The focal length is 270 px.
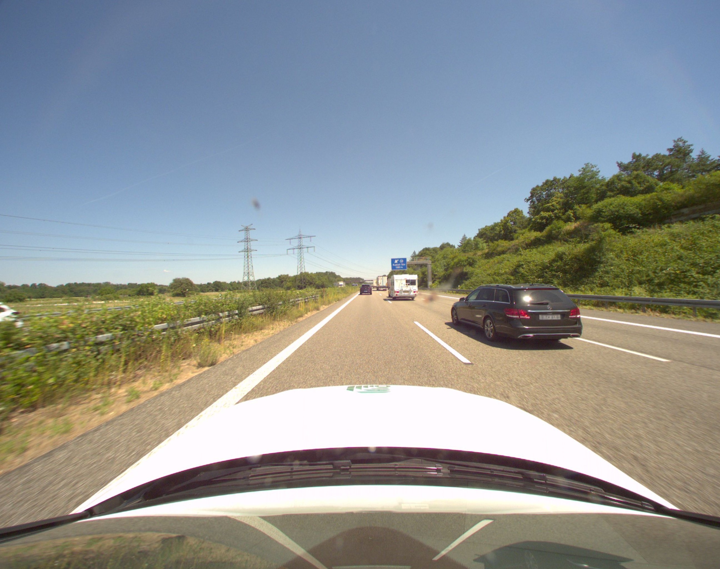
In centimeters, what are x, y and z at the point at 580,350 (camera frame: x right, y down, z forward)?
(475, 147, 595)

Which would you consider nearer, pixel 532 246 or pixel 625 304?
pixel 625 304

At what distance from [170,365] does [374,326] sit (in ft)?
20.7

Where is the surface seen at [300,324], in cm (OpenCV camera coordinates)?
(-250, 161, 1049)

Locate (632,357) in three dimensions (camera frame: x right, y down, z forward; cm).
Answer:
(528, 145, 532)

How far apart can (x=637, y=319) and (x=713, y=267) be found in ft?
26.3

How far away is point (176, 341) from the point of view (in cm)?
612

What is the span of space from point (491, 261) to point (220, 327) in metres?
46.5

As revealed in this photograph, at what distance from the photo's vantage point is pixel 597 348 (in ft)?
19.6

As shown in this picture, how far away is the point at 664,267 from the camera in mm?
15586

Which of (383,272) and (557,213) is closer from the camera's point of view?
(557,213)

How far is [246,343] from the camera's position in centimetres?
727

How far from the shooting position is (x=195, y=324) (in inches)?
276

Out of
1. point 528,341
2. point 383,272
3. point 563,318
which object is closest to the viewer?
point 563,318

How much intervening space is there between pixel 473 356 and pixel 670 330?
24.4 feet

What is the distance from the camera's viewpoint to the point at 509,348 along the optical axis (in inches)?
242

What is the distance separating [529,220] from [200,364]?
80.5m

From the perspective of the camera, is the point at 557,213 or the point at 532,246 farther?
the point at 557,213

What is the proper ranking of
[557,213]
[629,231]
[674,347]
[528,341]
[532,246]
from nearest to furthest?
[528,341] < [674,347] < [629,231] < [532,246] < [557,213]

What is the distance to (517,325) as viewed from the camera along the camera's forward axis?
5559 millimetres

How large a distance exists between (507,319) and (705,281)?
15.6 metres

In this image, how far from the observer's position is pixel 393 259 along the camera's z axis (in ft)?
223

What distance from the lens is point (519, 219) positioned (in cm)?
7196
